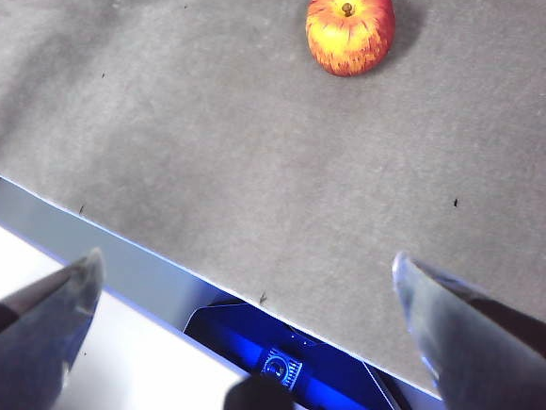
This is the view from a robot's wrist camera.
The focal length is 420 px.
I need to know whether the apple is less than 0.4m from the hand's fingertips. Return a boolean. true
